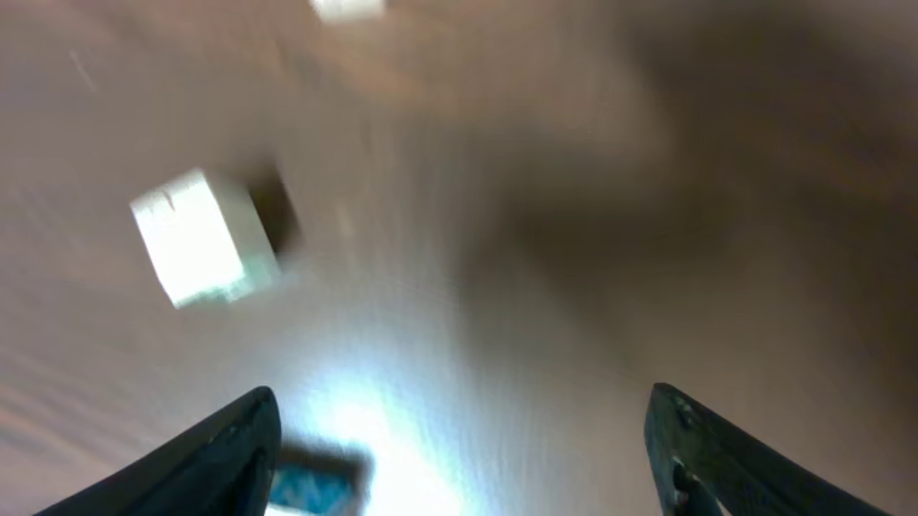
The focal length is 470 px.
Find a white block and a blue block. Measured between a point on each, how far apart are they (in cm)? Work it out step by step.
White block: pixel (201, 237), depth ≈ 15.8 cm
Blue block: pixel (316, 488), depth ≈ 17.5 cm
Gap across the image ≈ 10.0 cm
Depth gap = 17.5 − 15.8 = 1.7 cm
Straight-line distance = √(gap across the image² + depth gap²) = √(10.0² + 1.7²) = 10.1 cm
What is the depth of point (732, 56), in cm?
17.7
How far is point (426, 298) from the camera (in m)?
0.18
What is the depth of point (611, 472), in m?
0.17
